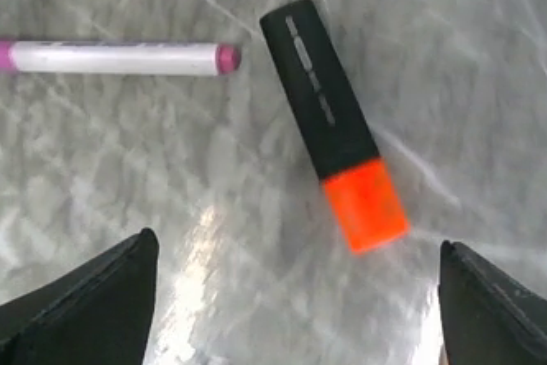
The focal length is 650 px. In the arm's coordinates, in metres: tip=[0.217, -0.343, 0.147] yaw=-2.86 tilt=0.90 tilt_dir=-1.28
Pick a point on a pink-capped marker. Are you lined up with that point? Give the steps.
Pink-capped marker: pixel (148, 58)
Spot straight below the gripper: (313, 223)
Gap right in the picture ≈ -0.070 m
Gap up in the picture ≈ 0.069 m
Picture right, in the arm's axes = (cos(yaw), sin(yaw)) = (cos(-2.86), sin(-2.86)) = (-0.961, -0.278)
Picture up, in the arm's axes = (-sin(yaw), cos(yaw)) = (0.278, -0.961)
Move = gap right * picture right + gap up * picture up = -0.070 * (-0.961, -0.278) + 0.069 * (0.278, -0.961) = (0.086, -0.047) m
New position = tip + move = (0.217, -0.343) + (0.086, -0.047) = (0.303, -0.390) m
Length of the move = sqrt(0.086^2 + (-0.047)^2) = 0.098 m
Lined up (within 0.02 m)? 0.098 >= 0.02, so no
